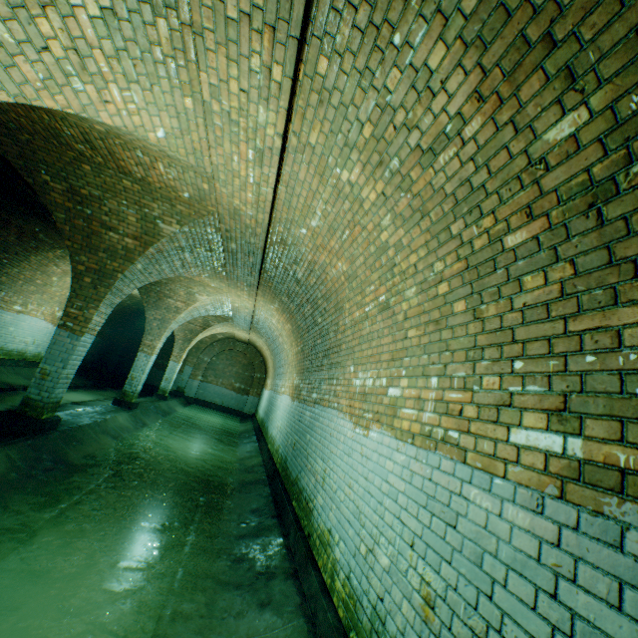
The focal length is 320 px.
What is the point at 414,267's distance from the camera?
2908 mm

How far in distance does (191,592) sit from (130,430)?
6.72 m

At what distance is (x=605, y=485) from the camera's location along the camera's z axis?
1.23 meters

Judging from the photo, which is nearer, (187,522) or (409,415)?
(409,415)

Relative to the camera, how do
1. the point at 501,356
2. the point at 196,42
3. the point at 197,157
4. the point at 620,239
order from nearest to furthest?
1. the point at 620,239
2. the point at 501,356
3. the point at 196,42
4. the point at 197,157

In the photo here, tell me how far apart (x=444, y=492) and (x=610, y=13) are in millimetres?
2487

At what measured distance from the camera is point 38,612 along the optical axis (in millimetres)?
2771

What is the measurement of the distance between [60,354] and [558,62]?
7.66 metres

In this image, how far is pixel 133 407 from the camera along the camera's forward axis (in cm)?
1043

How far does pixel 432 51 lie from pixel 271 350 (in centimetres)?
1393

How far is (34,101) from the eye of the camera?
2812 millimetres

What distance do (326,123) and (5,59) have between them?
8.30ft

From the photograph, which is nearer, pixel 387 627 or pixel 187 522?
pixel 387 627

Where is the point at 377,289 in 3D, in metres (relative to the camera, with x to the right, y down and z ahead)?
(0.67, -0.34, 3.69)

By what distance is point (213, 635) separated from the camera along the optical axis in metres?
2.88

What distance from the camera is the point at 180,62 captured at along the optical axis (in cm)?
281

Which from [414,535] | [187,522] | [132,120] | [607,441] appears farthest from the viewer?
[187,522]

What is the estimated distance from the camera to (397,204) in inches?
113

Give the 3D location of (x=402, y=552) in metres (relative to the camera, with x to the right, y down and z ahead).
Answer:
(0.59, 1.66, 2.27)

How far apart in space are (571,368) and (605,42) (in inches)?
53.9

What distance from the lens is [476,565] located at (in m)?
1.67

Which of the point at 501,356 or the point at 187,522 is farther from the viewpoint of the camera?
the point at 187,522

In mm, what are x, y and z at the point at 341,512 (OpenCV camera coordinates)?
(242, 2088, 3436)
